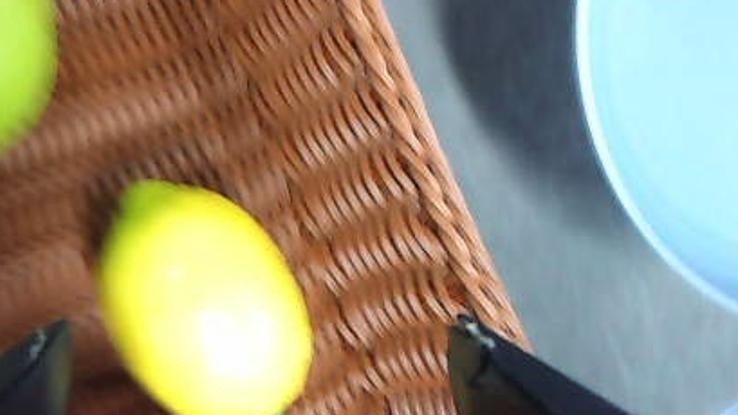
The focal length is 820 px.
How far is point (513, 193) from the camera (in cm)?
34.4
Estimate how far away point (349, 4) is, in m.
0.266
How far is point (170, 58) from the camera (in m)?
0.300
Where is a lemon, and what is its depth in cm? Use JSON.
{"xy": [204, 304], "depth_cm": 23.3}
